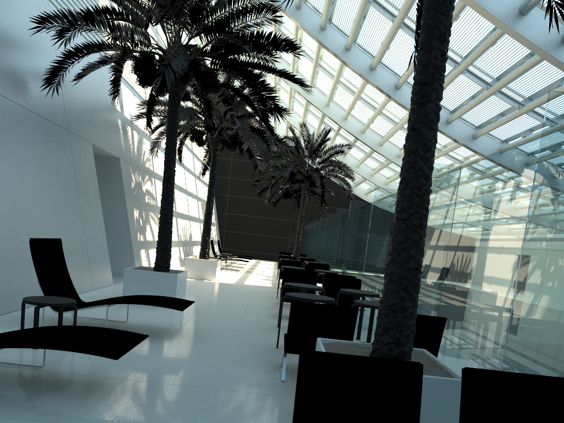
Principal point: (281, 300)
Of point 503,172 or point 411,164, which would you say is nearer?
point 411,164

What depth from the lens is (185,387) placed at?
15.0 feet

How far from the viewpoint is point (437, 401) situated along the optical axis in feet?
11.2

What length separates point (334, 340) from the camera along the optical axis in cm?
434

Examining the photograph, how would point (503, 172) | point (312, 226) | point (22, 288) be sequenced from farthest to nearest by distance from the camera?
point (312, 226) > point (22, 288) > point (503, 172)

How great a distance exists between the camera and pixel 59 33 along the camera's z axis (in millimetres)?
8716

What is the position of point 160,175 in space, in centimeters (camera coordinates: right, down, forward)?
(-445, -455, 1750)

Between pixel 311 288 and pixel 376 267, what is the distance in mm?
1717

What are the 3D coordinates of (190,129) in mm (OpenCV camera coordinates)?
(-2910, -5463, 15328)

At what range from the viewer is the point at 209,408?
409 cm

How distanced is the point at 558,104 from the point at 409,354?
6.65ft

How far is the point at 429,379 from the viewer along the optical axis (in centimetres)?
339

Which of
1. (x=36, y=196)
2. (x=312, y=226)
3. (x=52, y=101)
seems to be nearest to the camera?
(x=36, y=196)

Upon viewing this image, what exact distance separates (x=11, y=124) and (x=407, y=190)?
22.4 ft

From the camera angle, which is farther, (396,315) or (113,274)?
(113,274)

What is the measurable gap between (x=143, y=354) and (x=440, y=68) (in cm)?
414

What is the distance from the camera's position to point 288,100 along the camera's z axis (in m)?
24.0

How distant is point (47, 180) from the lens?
8.61 metres

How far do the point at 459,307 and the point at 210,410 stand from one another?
3.17 m

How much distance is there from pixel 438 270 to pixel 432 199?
893 millimetres

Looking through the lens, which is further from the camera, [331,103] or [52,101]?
[331,103]

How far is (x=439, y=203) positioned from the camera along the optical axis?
604cm

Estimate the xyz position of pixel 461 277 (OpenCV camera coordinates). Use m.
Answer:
(2.09, -0.27, 5.58)
